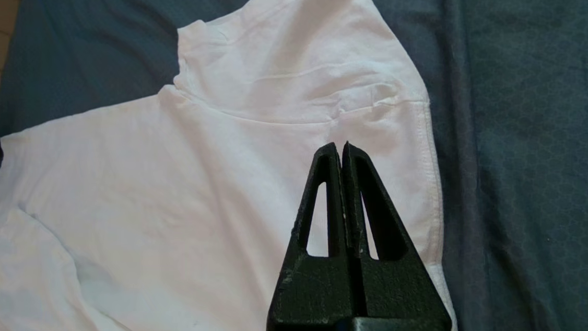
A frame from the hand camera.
more distant of the surface at x=18, y=73 / the surface at x=483, y=235 = surface at x=18, y=73
more distant of the surface at x=145, y=133 / the surface at x=290, y=58 = surface at x=145, y=133
more distant of the surface at x=317, y=9 / the surface at x=80, y=215 = surface at x=80, y=215
est. distance the surface at x=80, y=215 to the surface at x=483, y=235 (millimetres) = 437
the surface at x=12, y=159 camera depth (millimetres) = 531
